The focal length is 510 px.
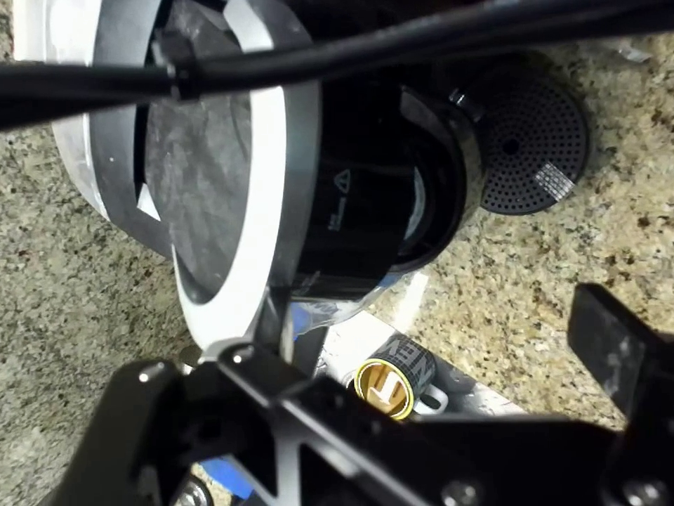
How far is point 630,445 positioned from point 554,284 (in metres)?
0.44

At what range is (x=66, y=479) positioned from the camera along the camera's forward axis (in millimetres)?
81

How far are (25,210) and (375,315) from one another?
373mm

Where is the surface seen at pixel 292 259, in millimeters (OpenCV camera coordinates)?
(-17, 3, 193)

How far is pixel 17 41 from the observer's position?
38.4 centimetres

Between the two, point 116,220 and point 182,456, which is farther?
point 116,220

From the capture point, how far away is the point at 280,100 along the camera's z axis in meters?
0.18

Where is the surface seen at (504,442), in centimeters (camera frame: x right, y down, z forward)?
(3.0, 3.4, 9.1)

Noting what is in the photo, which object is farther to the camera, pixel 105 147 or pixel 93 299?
pixel 93 299

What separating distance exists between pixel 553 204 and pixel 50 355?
21.03 inches

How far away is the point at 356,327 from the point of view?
0.82 metres

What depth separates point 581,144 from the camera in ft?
1.34

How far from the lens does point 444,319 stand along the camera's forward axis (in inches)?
22.18

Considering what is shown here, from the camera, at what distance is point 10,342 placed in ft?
1.67

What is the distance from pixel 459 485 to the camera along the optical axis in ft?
0.23

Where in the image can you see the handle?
[268, 162]

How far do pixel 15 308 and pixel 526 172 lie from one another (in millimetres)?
487

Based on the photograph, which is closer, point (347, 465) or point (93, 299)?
point (347, 465)
